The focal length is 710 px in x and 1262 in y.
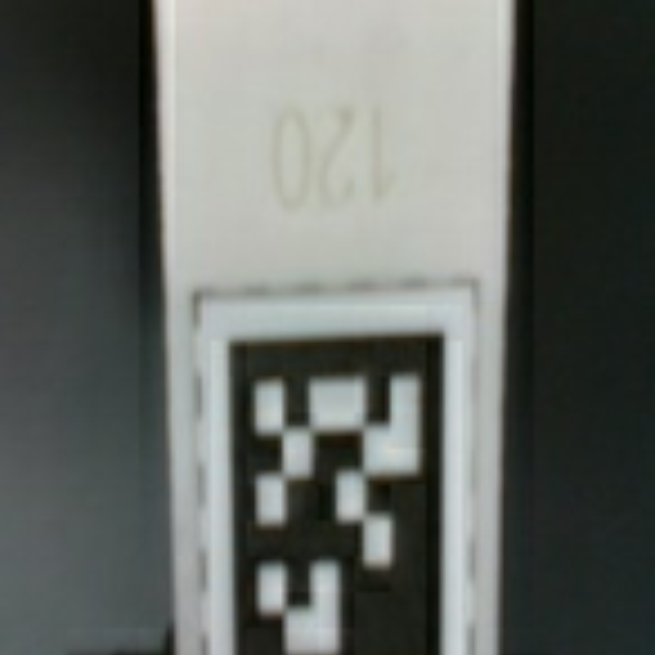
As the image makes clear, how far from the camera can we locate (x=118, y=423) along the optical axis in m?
0.107

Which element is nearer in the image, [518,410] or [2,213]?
[2,213]

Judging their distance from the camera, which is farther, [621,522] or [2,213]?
[621,522]

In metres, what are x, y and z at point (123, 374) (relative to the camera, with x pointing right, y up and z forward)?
(-0.031, -0.004, 0.105)

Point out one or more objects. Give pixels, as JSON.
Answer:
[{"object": "black-and-white square tag", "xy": [338, 491]}]

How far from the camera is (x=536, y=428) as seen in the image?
122 mm

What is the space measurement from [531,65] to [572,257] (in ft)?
0.064

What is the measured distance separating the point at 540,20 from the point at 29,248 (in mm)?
76

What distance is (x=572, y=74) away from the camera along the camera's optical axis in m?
0.109

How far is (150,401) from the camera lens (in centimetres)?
10.7

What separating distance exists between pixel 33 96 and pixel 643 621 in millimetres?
117

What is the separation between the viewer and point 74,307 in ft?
0.334

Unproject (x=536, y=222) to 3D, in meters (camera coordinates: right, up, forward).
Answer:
(0.033, 0.009, 0.113)

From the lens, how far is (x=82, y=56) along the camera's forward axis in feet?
0.310

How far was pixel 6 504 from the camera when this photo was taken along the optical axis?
106 millimetres

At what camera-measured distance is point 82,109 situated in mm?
96
